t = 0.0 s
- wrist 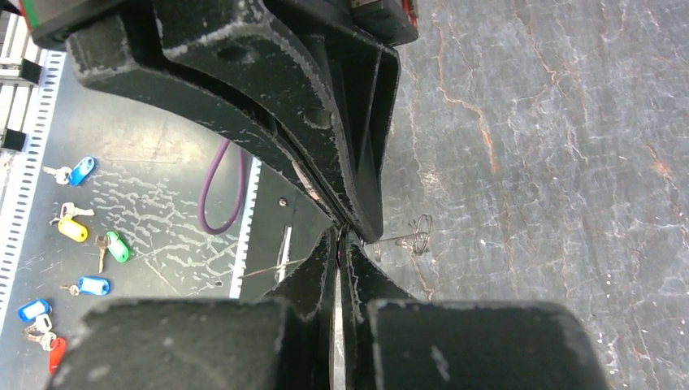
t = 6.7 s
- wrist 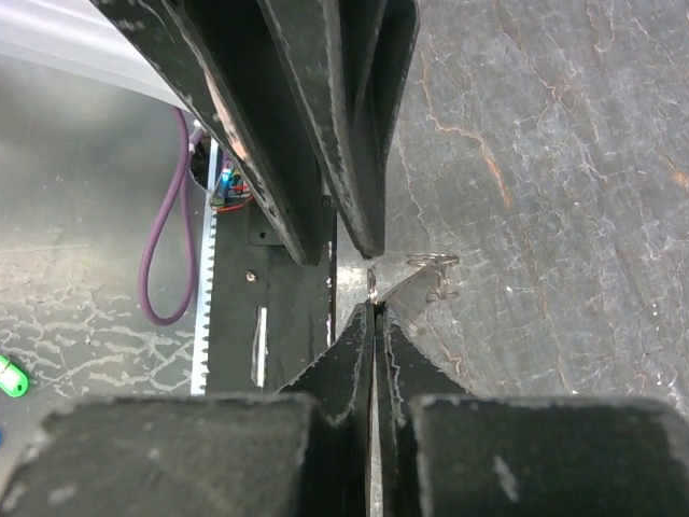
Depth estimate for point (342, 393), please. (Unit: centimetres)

roughly 7.8 centimeters

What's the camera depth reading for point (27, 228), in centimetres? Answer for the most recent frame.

roughly 48.9 centimeters

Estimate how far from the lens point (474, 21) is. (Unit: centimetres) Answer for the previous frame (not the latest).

roughly 42.7 centimeters

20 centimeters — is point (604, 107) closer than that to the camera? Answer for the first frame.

no

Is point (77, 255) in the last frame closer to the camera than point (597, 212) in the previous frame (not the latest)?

no

